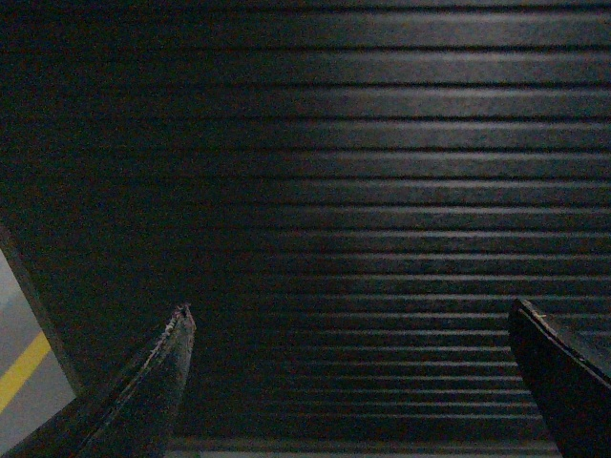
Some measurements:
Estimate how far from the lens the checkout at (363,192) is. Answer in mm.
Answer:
296
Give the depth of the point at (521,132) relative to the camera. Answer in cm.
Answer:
27.4
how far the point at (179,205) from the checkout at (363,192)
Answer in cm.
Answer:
14.5
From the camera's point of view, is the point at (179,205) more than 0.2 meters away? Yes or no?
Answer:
yes
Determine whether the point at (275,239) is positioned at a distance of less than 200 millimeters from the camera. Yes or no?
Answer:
no
